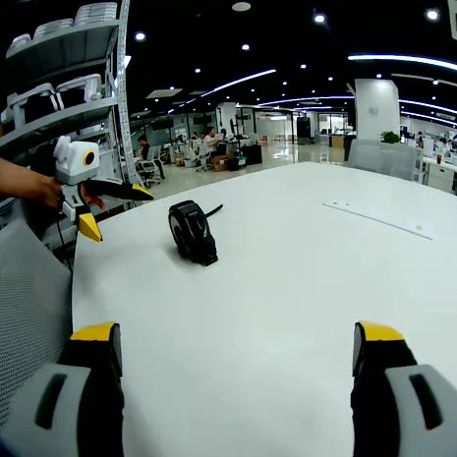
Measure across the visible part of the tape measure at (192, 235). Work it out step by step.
Real span ≈ 8.5 cm
Endpoints: (191, 258), (195, 204)
Apparent span = √((195 − 191)² + (258 − 204)²) = 54 px
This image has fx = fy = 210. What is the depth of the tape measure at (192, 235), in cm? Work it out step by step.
Depth = focal length × real span / apparent span = 210 × 8.5 / 54 = 33.1 cm
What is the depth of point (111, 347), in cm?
7.2
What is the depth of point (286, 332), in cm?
19.2
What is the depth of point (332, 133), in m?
5.206
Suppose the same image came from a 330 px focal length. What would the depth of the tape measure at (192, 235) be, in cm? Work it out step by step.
Depth = focal length × real span / apparent span = 330 × 8.5 / 54 = 51.9 cm
